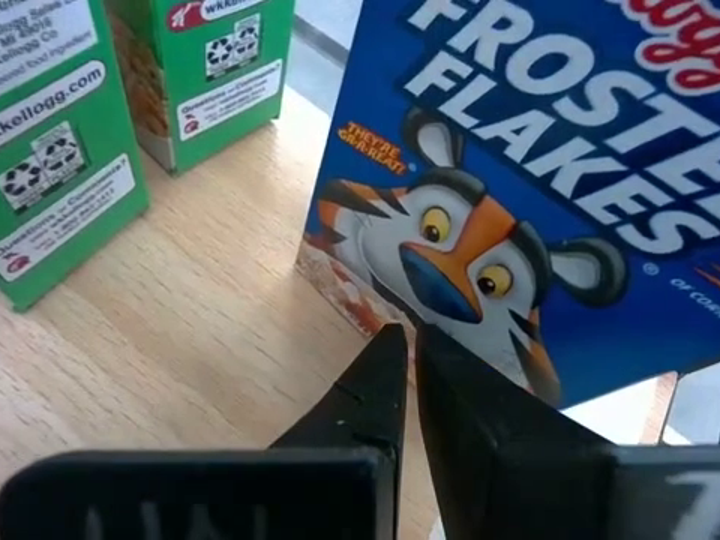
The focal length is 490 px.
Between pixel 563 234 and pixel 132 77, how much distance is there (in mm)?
110

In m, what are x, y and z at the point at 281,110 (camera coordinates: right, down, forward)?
(-0.028, -0.056, 0.171)

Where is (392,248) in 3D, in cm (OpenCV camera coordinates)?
(0.7, -0.5, 10.4)

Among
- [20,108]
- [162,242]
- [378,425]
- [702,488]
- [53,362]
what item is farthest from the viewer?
[162,242]

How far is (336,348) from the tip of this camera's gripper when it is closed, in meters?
0.034

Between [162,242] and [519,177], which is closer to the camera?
[519,177]

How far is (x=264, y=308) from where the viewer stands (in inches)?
5.39

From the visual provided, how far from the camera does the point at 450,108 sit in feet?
0.237

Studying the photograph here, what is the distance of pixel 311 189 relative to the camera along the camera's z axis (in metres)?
0.159

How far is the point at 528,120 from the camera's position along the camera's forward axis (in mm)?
65

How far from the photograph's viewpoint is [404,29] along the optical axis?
0.227 ft

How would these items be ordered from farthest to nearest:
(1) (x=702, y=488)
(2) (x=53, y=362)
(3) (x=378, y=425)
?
(2) (x=53, y=362) → (3) (x=378, y=425) → (1) (x=702, y=488)

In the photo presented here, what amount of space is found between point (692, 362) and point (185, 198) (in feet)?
0.431

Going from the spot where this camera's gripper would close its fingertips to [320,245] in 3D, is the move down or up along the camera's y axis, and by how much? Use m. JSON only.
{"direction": "up", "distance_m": 0.024}

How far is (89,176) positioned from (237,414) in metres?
0.066

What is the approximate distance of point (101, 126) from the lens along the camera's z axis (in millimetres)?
103

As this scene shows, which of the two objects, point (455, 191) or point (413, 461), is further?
point (413, 461)

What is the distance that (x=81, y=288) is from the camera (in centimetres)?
12.8

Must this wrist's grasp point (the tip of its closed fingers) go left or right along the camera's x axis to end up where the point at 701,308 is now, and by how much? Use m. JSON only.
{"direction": "right", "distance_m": 0.032}

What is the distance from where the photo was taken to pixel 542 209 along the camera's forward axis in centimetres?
7.1

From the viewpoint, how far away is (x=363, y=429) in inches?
2.44

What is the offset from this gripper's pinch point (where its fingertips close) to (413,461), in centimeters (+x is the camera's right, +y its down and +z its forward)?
(0.0, 3.2, 1.8)

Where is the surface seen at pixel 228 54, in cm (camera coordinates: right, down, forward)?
(-3.3, -5.5, 12.4)

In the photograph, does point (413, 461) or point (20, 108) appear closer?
point (20, 108)

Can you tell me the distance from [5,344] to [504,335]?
4.53 inches

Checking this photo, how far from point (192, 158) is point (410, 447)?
10.4cm
